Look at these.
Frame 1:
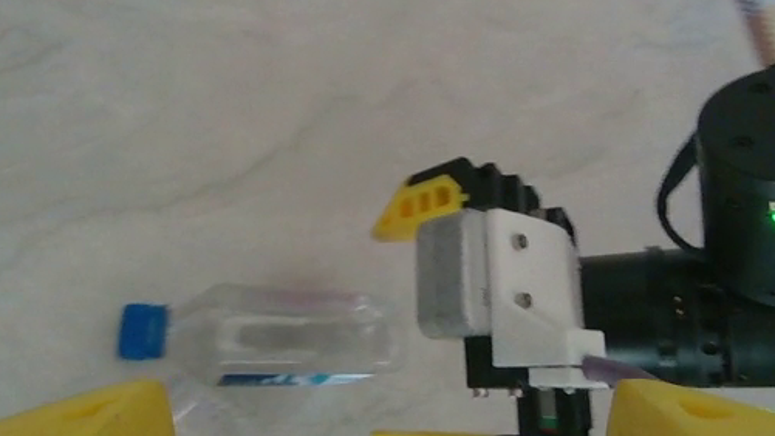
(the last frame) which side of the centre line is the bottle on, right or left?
left
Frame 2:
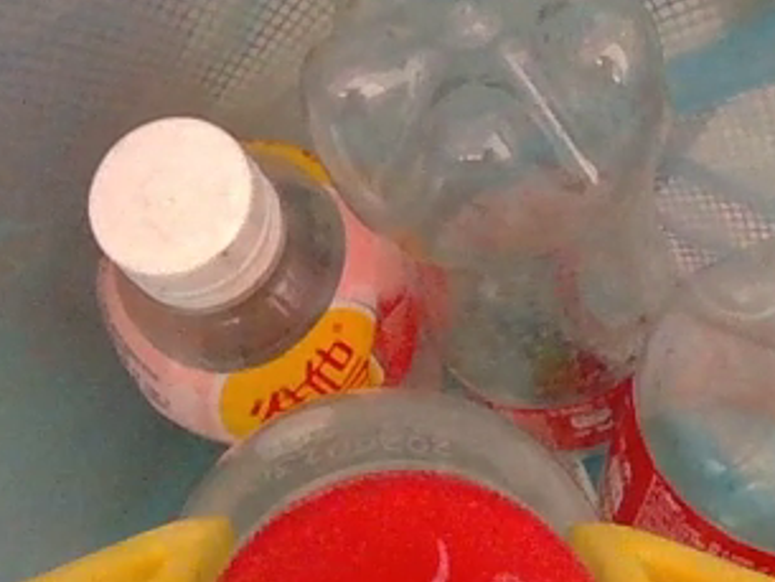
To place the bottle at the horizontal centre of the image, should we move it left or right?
right
